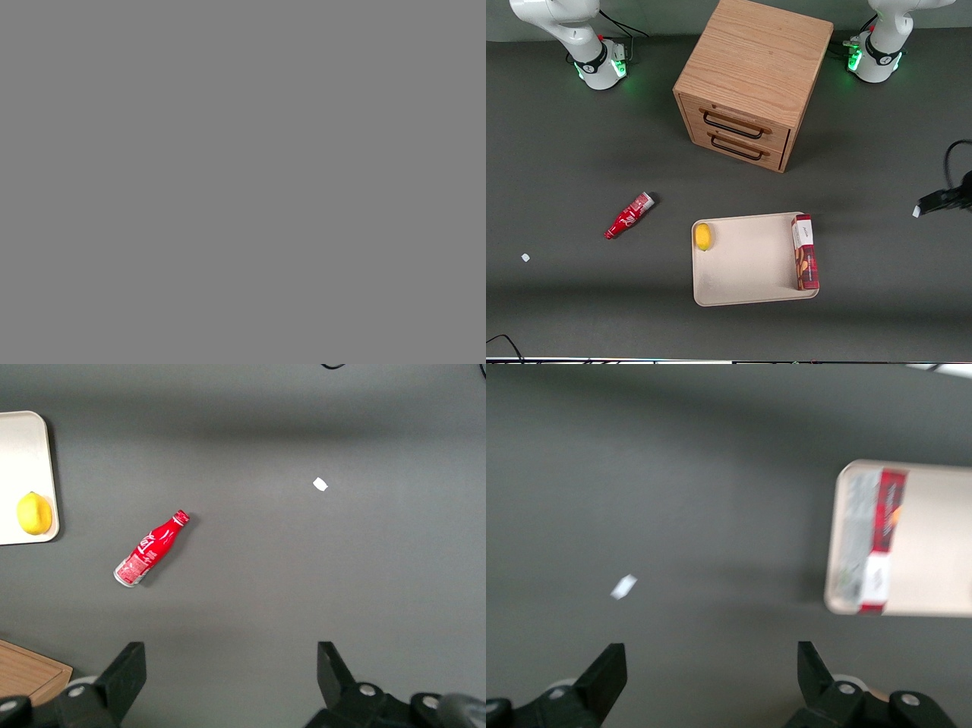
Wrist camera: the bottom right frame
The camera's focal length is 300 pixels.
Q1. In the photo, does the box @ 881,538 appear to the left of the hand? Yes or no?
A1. No

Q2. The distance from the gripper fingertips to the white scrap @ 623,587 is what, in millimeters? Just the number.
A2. 381

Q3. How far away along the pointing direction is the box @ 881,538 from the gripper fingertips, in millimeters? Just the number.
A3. 307

